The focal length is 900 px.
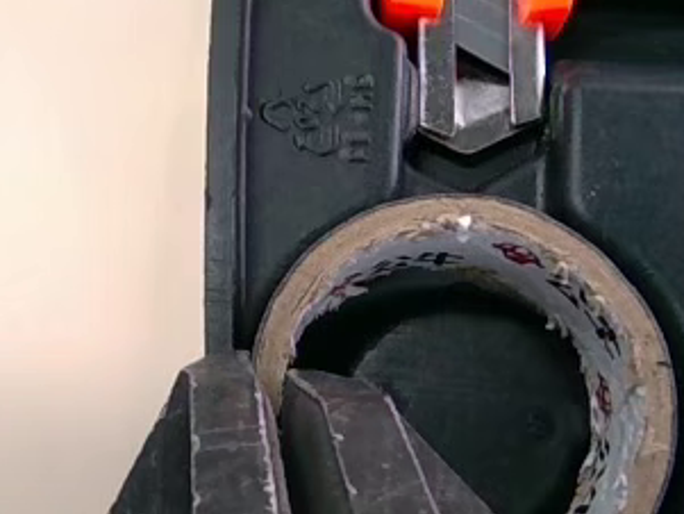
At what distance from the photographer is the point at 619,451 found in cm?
10.8

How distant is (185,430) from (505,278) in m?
0.05

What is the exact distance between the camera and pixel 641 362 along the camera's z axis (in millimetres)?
114

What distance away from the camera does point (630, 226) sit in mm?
122

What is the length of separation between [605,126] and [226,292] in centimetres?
5.5

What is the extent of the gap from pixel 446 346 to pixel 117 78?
0.08 m

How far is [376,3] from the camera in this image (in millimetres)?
136

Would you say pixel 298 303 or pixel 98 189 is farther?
pixel 98 189

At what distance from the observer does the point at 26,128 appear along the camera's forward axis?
0.15m

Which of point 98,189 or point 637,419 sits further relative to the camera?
point 98,189

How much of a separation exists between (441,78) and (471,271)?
1.19 inches

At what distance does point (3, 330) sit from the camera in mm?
140

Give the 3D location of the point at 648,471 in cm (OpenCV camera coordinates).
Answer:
(3.5, 2.5, 10.7)

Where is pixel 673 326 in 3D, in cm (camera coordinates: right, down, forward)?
(4.1, 0.9, 11.9)

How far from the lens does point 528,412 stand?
0.379 feet

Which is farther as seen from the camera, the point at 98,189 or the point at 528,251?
the point at 98,189

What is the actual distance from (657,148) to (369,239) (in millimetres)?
41

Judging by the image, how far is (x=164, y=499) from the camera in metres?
0.07

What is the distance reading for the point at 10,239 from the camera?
0.14 meters

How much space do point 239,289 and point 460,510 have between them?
5.2cm

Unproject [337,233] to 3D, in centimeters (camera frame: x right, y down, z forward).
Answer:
(-0.1, -0.3, 11.8)
